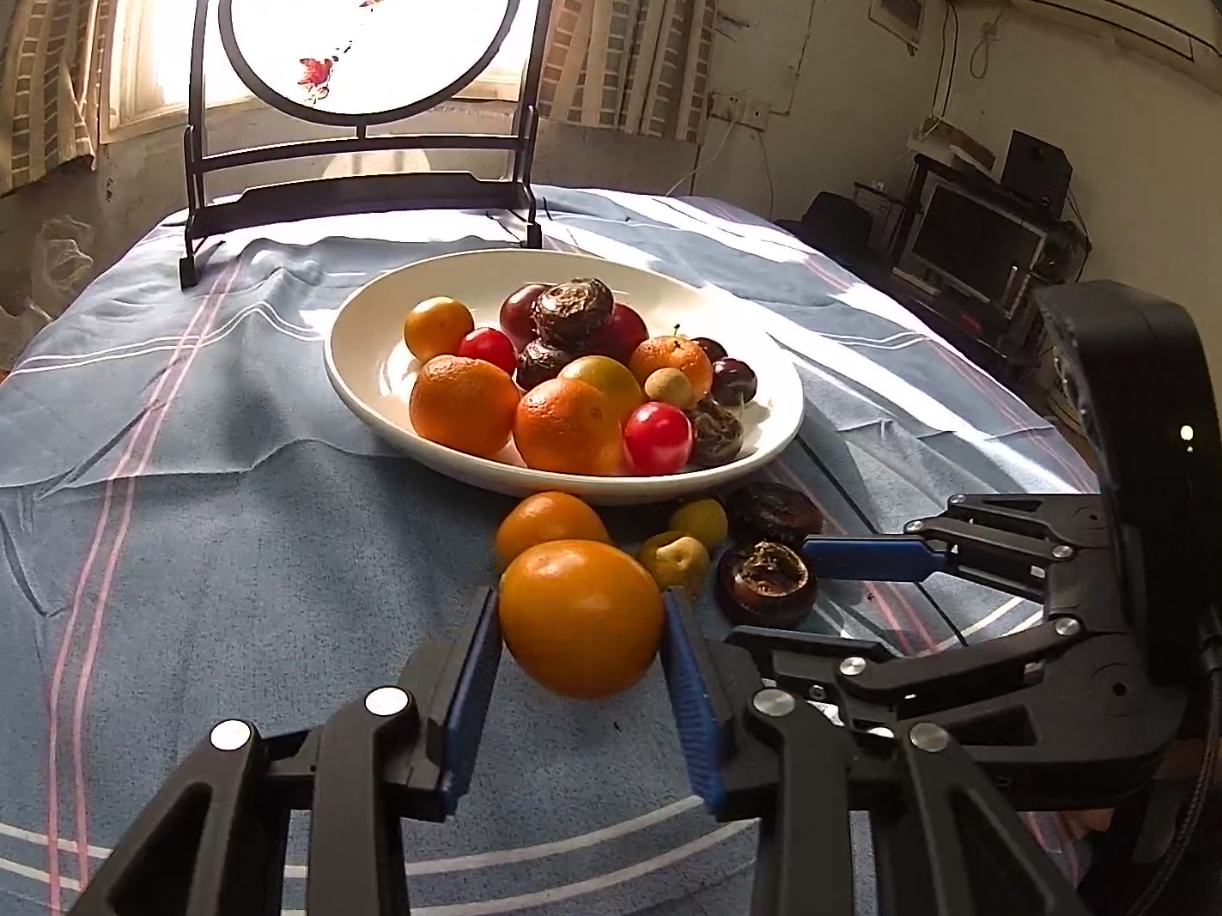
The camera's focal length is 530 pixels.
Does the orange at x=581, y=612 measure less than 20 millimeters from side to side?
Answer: No.
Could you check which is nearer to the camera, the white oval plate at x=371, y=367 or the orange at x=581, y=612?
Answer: The orange.
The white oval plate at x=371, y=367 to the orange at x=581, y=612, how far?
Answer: 0.202 meters.
